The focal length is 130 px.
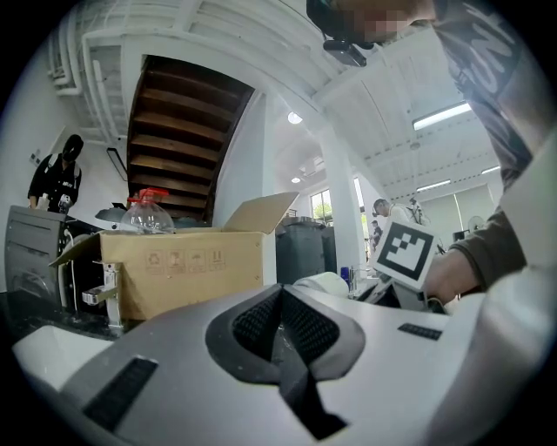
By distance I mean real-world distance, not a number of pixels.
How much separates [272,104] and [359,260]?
70.82 inches

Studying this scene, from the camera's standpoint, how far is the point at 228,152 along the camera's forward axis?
6.127ft

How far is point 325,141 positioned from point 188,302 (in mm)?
1961

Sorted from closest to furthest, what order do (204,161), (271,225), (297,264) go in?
(271,225), (297,264), (204,161)

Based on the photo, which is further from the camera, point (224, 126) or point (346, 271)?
point (224, 126)

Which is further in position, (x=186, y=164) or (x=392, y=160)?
(x=392, y=160)

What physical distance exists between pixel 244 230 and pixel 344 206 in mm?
1069

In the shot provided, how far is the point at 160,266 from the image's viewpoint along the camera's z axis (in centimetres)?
28.4

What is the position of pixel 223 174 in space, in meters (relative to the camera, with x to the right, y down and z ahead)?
(-0.945, -0.796, 2.038)

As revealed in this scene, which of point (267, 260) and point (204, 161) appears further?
point (204, 161)

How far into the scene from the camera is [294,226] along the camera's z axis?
1037mm

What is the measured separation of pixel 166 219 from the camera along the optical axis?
1.589 ft

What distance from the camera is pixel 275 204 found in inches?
25.55

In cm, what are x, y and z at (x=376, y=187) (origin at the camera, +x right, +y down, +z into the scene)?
(281.6, -99.9, 325.6)

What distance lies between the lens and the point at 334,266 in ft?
4.54

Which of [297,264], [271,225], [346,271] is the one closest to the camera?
[271,225]

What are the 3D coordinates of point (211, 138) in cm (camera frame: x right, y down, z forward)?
(-86.3, -104.9, 138.6)

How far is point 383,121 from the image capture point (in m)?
1.50

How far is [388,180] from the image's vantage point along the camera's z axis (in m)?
3.21

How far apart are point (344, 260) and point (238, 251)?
45.24 inches

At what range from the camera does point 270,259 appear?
77.1 centimetres

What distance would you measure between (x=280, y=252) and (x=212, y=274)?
698 millimetres

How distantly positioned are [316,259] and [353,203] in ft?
2.22
